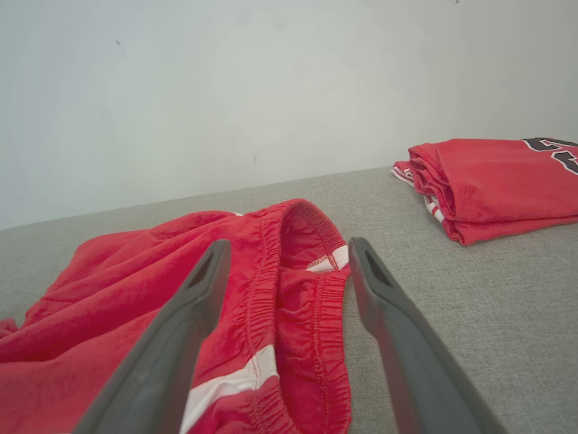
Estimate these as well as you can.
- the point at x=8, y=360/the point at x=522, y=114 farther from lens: The point at x=522, y=114
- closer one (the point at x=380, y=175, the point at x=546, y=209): The point at x=546, y=209
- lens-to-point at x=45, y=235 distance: 40 cm
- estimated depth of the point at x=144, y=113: 60 cm
